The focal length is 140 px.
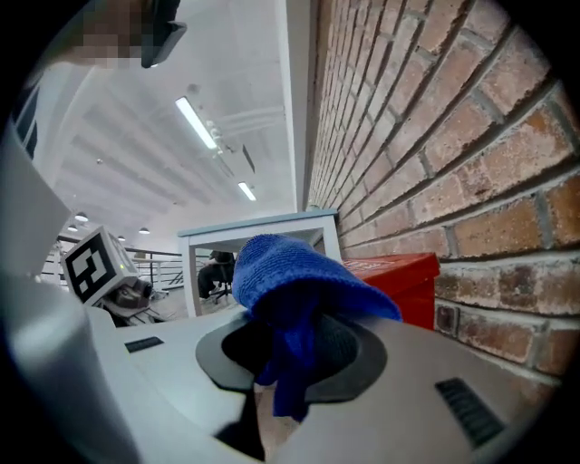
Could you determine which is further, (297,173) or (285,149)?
(285,149)

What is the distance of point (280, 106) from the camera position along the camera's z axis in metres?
1.640

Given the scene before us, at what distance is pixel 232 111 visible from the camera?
1.582 m

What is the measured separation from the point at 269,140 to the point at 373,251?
3.099 meters

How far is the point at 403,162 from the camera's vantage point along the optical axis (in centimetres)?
18.5

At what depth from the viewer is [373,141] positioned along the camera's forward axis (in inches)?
9.98

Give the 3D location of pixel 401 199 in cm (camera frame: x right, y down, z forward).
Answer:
(20.3, -6.3, 21.3)

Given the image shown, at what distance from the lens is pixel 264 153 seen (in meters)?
2.915

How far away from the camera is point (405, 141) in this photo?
0.166m

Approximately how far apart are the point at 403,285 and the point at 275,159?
11.845ft

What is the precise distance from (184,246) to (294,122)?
1.005 meters

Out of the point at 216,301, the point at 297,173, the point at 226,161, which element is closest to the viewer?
the point at 297,173

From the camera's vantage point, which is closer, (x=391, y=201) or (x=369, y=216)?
(x=391, y=201)

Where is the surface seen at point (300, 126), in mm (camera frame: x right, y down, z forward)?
(57, -739, 802)

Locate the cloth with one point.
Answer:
(299, 272)

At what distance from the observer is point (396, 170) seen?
0.209 m

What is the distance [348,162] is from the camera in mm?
415

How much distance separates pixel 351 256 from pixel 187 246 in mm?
766
